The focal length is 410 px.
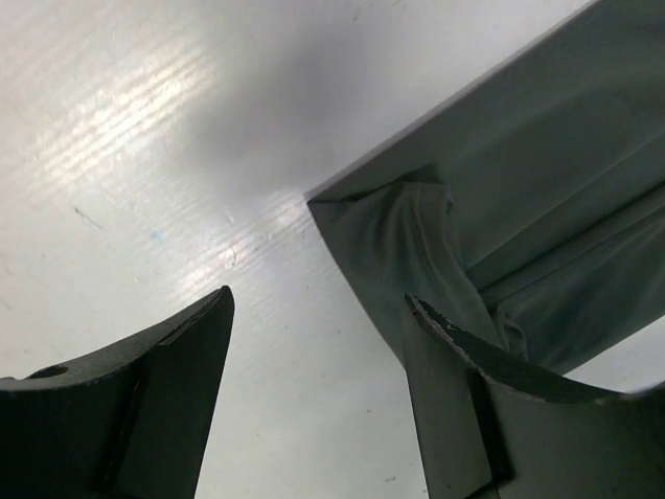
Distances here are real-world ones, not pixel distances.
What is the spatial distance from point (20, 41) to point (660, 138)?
33.6 cm

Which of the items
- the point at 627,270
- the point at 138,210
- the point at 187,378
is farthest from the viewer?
the point at 627,270

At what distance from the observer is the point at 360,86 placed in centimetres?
20.2

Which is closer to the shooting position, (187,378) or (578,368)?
(187,378)

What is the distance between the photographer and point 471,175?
0.231 meters

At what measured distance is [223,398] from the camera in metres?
0.264

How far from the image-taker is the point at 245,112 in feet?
0.643

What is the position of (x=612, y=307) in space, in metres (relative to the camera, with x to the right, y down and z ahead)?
(0.202, 0.042, 0.293)

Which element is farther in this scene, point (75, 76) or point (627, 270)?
point (627, 270)

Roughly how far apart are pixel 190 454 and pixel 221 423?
0.181m

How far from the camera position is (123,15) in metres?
0.170

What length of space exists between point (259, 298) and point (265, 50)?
0.430ft

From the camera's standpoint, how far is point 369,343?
10.66 inches

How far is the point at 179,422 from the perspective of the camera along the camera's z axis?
0.327 ft

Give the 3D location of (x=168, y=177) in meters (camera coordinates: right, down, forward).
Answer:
(-0.080, -0.035, 0.200)

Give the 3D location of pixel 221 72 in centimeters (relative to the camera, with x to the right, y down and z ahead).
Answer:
(-5.1, -8.1, 18.7)

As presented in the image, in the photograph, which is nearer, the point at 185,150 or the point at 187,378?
the point at 187,378

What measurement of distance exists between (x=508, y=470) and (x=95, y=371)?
72 millimetres

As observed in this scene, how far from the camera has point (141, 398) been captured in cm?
8.0

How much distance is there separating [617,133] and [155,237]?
0.267 meters

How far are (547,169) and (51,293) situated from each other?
0.283m

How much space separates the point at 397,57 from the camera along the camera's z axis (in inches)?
7.88

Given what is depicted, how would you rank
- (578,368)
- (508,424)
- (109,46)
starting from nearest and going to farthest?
(508,424) < (109,46) < (578,368)
